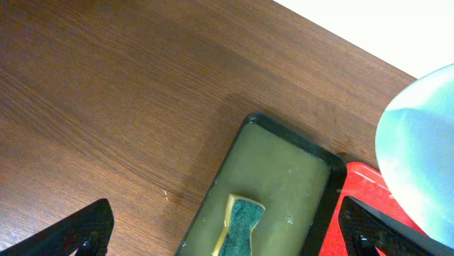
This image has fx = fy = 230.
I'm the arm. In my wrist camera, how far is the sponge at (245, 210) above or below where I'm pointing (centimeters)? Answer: down by 18.7 cm
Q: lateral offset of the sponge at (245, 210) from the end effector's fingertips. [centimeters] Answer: right by 2.6 cm
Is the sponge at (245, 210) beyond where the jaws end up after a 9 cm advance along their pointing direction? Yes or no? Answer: yes
